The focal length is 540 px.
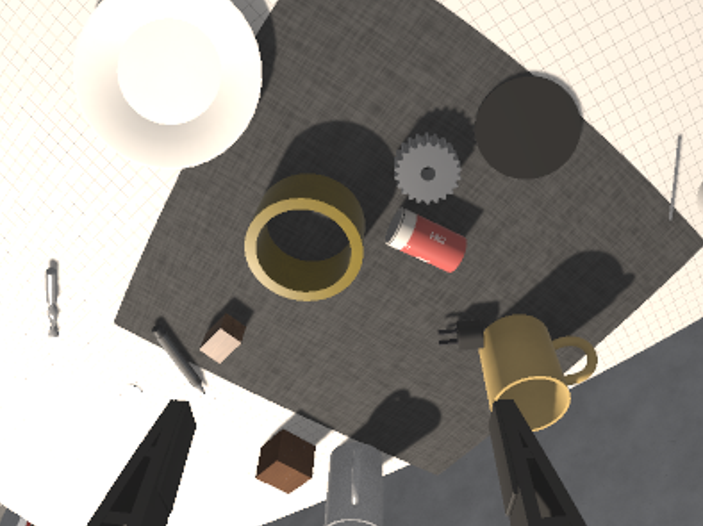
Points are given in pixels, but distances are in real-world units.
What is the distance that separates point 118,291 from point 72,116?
183 mm

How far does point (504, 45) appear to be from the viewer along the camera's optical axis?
377 millimetres

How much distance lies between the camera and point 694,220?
43.9 cm

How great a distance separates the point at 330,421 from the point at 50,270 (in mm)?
350

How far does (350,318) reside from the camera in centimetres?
51.9

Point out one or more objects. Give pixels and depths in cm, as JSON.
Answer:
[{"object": "plate", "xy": [166, 72], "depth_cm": 39.5}, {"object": "charger", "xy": [466, 334], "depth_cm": 49.3}, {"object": "gear", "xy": [429, 179], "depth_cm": 41.7}, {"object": "block", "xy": [223, 337], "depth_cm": 50.8}, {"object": "mug", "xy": [530, 357], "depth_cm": 45.4}, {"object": "battery", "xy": [425, 239], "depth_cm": 43.4}]

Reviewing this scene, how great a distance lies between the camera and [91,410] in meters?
0.616

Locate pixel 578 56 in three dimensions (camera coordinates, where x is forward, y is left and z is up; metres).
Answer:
(0.375, -0.172, 0.164)

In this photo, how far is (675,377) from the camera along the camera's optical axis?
0.729 meters

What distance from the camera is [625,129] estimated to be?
40.2cm

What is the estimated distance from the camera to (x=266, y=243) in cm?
46.3

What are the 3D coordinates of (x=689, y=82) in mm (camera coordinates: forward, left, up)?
(374, -275, 158)

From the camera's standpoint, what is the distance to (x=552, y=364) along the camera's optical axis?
451 mm
